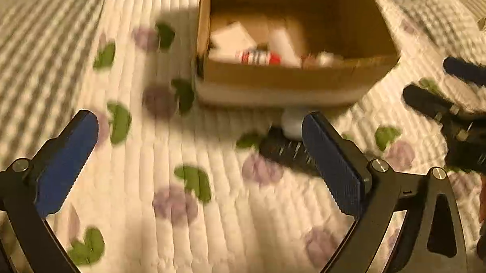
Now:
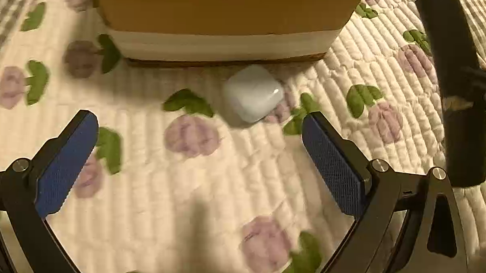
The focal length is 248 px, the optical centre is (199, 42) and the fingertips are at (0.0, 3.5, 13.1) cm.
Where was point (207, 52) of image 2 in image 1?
[274, 101]
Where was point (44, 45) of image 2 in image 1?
[120, 86]
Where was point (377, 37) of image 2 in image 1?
[398, 85]
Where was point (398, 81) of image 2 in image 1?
[413, 121]
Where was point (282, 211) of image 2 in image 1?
[330, 221]
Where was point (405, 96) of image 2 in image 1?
[417, 134]
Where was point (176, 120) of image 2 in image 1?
[249, 157]
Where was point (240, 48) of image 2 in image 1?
[297, 98]
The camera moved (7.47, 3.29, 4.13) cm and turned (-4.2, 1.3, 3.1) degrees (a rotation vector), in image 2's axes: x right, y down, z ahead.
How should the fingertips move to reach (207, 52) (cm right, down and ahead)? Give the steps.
Match in image 1: (274, 101)
Lens distortion: too large to triangulate
Depth by eye ≈ 22.2 cm
Right of the camera = (x − centre x) × depth / focal length = (207 − 199) × 22.2 / 248 = 0.7 cm
Down from the camera = (y − centre y) × depth / focal length = (52 − 42) × 22.2 / 248 = 0.9 cm
From the fingertips = (right, down, depth) − fingertips = (0.7, 0.9, 22.2) − (0.0, 3.5, 13.1) = (0.7, -2.6, 9.1) cm
Between the fingers? no
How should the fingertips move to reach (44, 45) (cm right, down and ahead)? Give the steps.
Match in image 1: (120, 86)
Lens distortion: too large to triangulate
Depth by eye ≈ 23.3 cm
Right of the camera ≈ -16.9 cm
Down from the camera ≈ 0.4 cm
From the fingertips = (right, down, depth) − fingertips = (-16.9, 0.4, 23.3) − (0.0, 3.5, 13.1) = (-16.9, -3.1, 10.2) cm
Between the fingers? no
